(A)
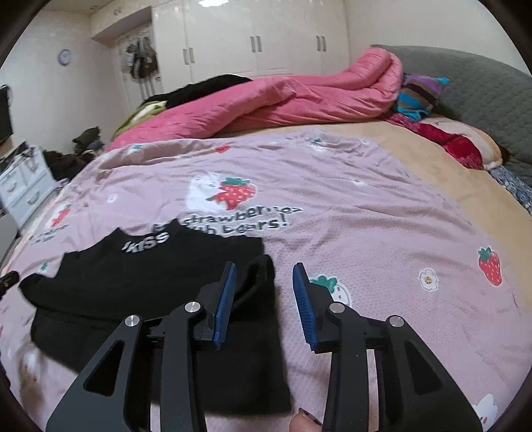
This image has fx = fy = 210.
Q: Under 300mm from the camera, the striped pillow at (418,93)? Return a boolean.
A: False
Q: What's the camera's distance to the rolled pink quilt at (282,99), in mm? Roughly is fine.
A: 775mm
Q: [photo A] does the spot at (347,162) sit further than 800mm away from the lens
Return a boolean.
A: False
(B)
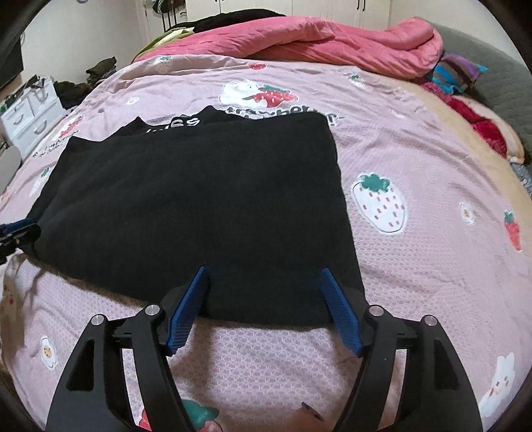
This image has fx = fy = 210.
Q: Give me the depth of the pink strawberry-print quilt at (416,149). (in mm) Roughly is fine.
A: 217mm
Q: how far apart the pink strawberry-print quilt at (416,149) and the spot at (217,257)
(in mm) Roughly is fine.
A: 288mm
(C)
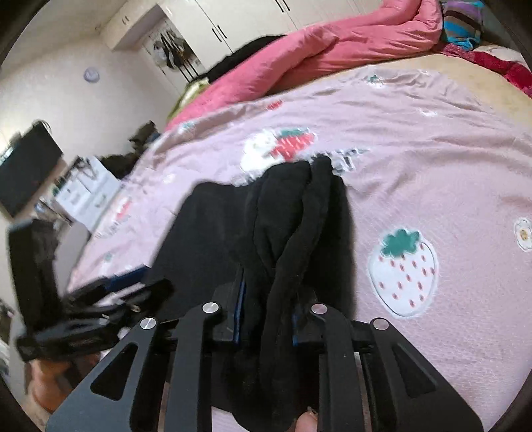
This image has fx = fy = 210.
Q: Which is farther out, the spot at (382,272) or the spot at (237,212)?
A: The spot at (237,212)
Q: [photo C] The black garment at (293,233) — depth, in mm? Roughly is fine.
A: 130mm
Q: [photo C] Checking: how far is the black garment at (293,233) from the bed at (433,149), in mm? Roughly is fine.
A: 196mm
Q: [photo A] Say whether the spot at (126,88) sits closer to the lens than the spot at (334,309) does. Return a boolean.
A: False
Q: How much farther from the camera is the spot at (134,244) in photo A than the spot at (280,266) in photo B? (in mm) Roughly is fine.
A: 167mm
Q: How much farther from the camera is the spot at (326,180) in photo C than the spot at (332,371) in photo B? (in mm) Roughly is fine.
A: 79mm
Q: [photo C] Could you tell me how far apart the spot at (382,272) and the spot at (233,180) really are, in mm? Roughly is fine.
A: 266mm
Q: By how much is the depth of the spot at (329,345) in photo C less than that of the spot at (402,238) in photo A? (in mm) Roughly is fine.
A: 185mm
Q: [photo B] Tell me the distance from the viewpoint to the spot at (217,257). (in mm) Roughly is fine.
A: 127mm
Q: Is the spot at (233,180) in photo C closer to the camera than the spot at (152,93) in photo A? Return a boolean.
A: True
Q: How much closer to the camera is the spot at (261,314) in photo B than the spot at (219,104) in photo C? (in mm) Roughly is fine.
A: 503mm
